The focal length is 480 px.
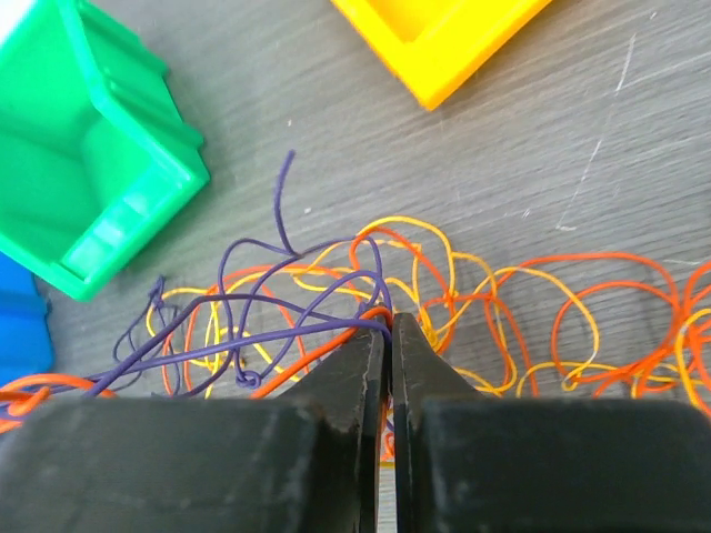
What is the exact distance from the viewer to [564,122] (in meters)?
0.215

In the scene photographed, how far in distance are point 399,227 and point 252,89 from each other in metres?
0.159

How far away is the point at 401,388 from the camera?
0.087 metres

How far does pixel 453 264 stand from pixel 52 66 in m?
0.338

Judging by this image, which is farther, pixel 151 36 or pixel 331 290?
pixel 151 36

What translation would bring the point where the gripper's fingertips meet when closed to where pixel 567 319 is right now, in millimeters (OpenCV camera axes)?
(79, 5, 46)

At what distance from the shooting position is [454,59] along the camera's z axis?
213 mm

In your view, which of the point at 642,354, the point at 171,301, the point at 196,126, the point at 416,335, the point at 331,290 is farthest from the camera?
the point at 196,126

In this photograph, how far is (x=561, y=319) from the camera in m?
0.197

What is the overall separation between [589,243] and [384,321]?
114 millimetres

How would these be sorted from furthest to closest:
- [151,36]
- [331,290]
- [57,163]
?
1. [151,36]
2. [57,163]
3. [331,290]

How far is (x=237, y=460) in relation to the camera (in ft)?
0.107

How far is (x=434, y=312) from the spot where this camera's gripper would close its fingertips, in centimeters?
8.3

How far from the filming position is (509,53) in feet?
0.780

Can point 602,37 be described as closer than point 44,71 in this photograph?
Yes

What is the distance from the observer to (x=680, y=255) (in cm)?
17.8

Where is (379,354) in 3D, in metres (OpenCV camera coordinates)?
(0.006, 0.020, 0.106)

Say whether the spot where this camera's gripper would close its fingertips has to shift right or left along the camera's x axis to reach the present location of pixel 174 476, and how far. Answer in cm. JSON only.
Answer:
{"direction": "left", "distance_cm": 2.2}

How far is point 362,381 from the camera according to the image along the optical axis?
3.55 inches

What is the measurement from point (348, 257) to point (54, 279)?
0.192 metres

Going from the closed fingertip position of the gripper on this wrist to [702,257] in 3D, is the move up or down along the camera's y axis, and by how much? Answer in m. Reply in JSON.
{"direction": "up", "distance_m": 0.021}

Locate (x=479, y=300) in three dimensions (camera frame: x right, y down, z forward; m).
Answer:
(0.057, 0.016, 0.217)

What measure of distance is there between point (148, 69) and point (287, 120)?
12.7 centimetres

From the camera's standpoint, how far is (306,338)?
26.2 centimetres

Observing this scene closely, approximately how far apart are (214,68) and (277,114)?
83 millimetres

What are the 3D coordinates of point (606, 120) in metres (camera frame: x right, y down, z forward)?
(0.112, -0.066, 0.205)

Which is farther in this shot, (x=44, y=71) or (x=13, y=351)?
(x=44, y=71)
